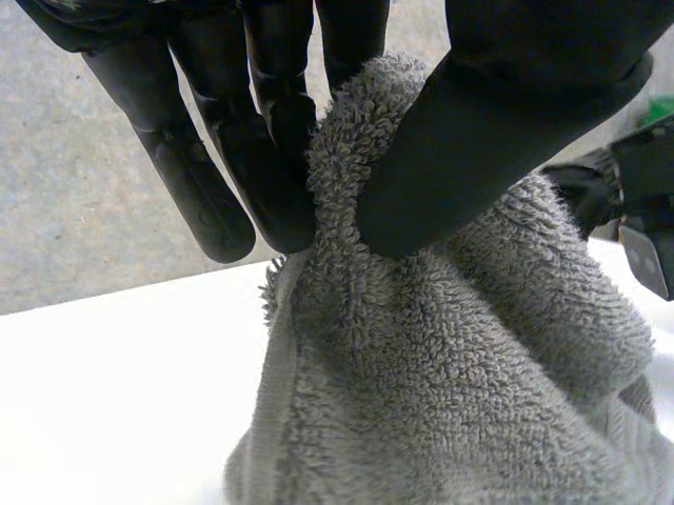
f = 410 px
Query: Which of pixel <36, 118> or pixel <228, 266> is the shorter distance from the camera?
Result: pixel <36, 118>
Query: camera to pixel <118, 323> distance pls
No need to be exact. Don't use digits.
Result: five hundred forty-five millimetres
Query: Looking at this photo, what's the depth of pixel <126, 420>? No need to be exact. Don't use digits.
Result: three hundred fifty-seven millimetres
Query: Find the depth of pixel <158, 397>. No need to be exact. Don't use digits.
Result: three hundred eighty-five millimetres
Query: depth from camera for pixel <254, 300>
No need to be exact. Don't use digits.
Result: five hundred ninety millimetres
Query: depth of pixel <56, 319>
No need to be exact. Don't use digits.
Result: five hundred seventy millimetres
